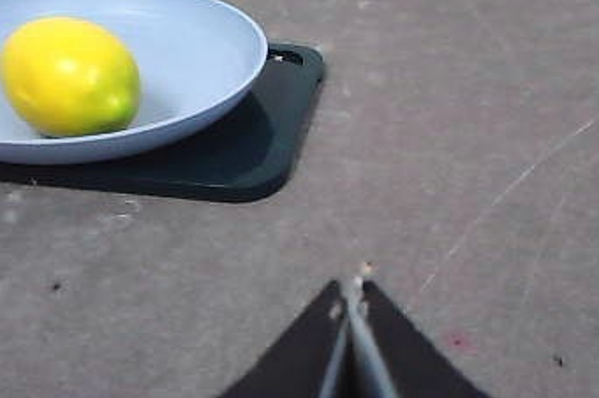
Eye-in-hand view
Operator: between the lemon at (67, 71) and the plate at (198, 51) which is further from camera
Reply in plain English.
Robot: Between the lemon at (67, 71) and the plate at (198, 51), the more distant from the lens is the plate.
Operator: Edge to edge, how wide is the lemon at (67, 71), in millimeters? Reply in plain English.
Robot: The lemon at (67, 71) is approximately 63 millimeters in width.
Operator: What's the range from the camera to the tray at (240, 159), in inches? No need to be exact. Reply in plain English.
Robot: The tray at (240, 159) lies at roughly 16 inches from the camera.
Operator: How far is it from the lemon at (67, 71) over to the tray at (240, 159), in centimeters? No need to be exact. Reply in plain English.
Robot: The estimated distance from the tray at (240, 159) to the lemon at (67, 71) is 9 centimeters.
